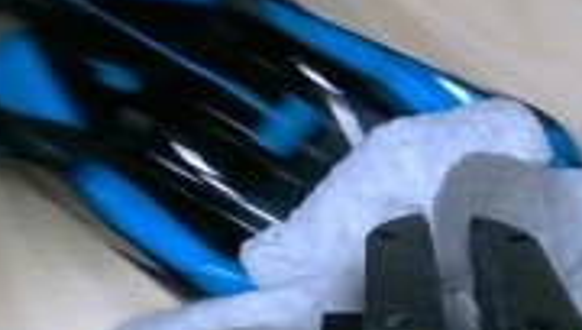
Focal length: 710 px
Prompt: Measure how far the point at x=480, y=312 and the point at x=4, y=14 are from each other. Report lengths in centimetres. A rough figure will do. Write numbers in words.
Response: Twelve centimetres

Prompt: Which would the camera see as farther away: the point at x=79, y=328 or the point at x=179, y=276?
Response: The point at x=79, y=328

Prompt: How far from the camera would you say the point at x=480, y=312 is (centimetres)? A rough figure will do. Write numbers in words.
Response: Eight centimetres

